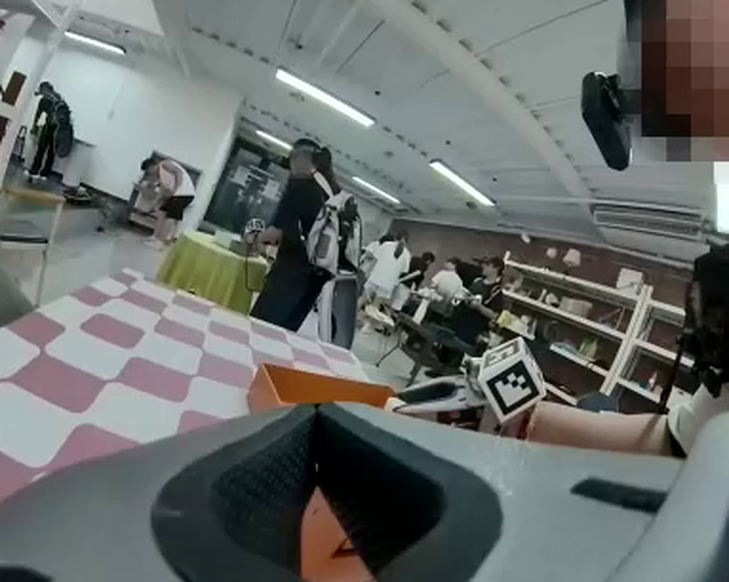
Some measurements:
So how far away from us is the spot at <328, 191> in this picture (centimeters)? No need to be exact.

roughly 138 centimeters

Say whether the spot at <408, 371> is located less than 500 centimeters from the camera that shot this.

yes

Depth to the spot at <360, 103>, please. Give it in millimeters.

roughly 3453 millimeters

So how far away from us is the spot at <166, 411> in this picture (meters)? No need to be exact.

roughly 0.26 meters

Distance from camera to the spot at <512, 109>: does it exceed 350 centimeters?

no

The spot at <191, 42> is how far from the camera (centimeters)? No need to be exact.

roughly 259 centimeters

